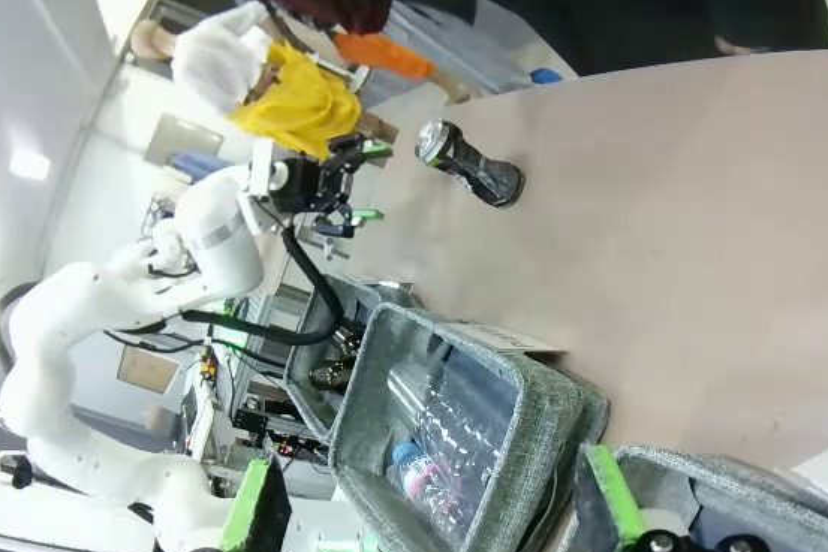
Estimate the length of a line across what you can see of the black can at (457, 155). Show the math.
True span: about 13.9 cm
Edge pixels: (421, 132), (518, 195)
Span in the image = sqrt((518 - 421)^2 + (195 - 132)^2) = 116 px
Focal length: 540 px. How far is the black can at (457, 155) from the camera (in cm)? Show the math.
Distance from the camera = focal length * true span / span in the image = 540 * 13.9 / 116 = 64.7 cm
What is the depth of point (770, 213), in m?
0.348
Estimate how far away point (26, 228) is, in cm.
346.8
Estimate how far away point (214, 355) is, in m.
2.502
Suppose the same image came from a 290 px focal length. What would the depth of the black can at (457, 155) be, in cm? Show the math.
Distance from the camera = focal length * true span / span in the image = 290 * 13.9 / 116 = 34.8 cm
